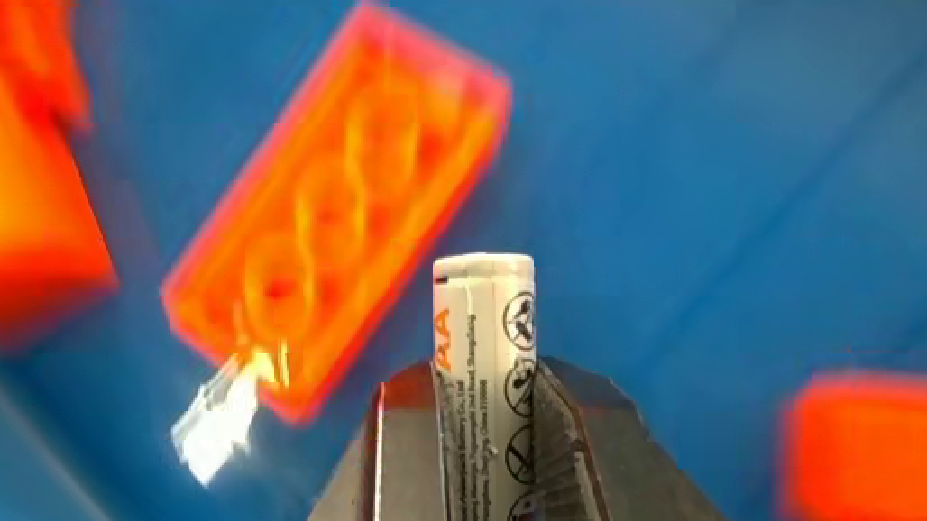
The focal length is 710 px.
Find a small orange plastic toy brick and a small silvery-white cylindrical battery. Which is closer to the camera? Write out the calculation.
Small orange plastic toy brick: at (386, 136), depth ≈ 13.1 cm
Small silvery-white cylindrical battery: at (484, 292), depth ≈ 9.4 cm
Comparison: 9.4 < 13.1
Answer: small silvery-white cylindrical battery
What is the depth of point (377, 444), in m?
0.08
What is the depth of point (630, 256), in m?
0.13
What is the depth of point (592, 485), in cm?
6.8
